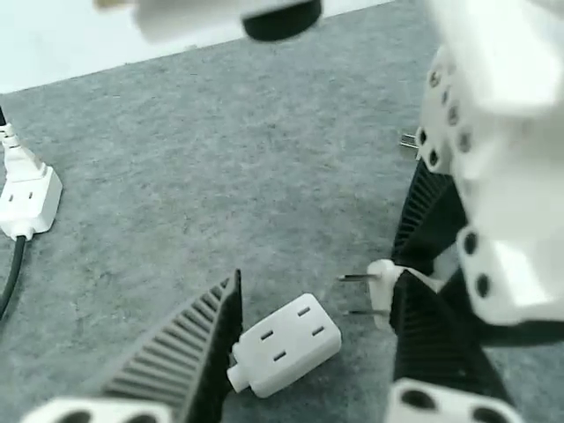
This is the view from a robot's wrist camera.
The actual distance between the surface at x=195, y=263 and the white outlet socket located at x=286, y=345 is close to 60mm.
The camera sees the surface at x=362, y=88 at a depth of 265mm.
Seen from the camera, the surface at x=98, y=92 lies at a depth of 246mm.
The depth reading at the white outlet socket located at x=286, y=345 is 169mm.
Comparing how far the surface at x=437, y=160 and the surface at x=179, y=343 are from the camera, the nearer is the surface at x=179, y=343.
